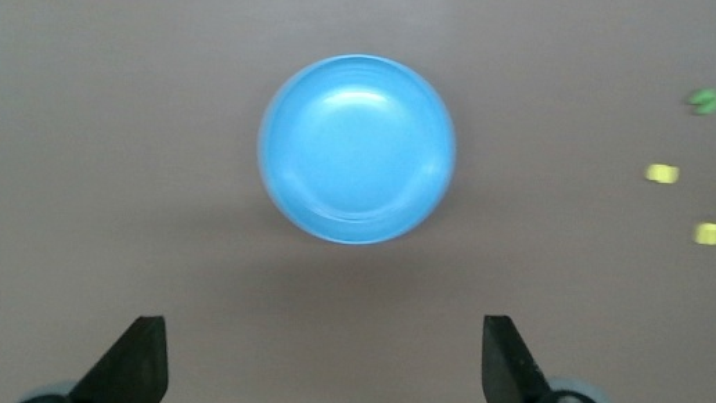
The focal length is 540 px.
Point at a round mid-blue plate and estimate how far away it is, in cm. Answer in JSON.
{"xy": [358, 133], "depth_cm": 57.3}
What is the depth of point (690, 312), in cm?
60.6
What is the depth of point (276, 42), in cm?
56.9
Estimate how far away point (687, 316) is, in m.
0.606
